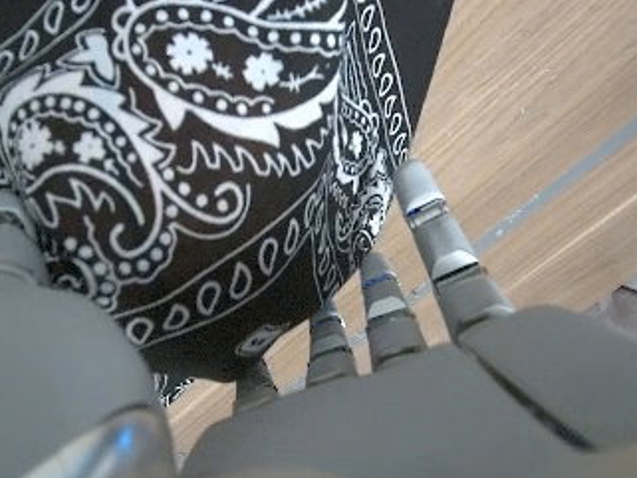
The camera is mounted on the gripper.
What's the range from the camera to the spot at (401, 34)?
22.9cm
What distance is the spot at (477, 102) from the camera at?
28.3cm
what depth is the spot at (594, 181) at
39.6cm
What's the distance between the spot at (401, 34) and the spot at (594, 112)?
18.4cm
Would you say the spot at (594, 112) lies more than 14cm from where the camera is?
yep
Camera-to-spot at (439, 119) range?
27.9cm
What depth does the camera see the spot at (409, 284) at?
37.6cm
